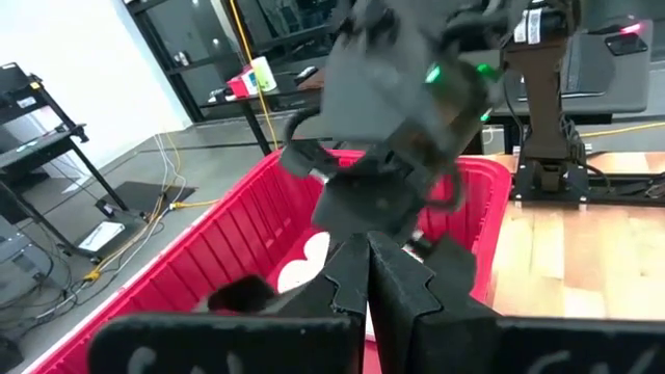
- Given the spot at pixel (73, 230) and the spot at pixel (110, 180), return the one closer to the camera.
A. the spot at pixel (110, 180) B. the spot at pixel (73, 230)
- B
- hey which is further back, the spot at pixel (539, 131) or the spot at pixel (362, 37)
A. the spot at pixel (539, 131) B. the spot at pixel (362, 37)
- A
- how far is the spot at pixel (73, 230) from the spot at pixel (617, 221) in real life
A. 192.3 centimeters B. 844.1 centimeters C. 1768.6 centimeters D. 402.8 centimeters
- D
- Say which is nearer to the lens: the spot at pixel (170, 72) or the spot at pixel (615, 32).
A. the spot at pixel (170, 72) B. the spot at pixel (615, 32)
- B
- Estimate how far from the lens the spot at pixel (617, 221) is.
A. 58.5 centimeters B. 104.7 centimeters
- A
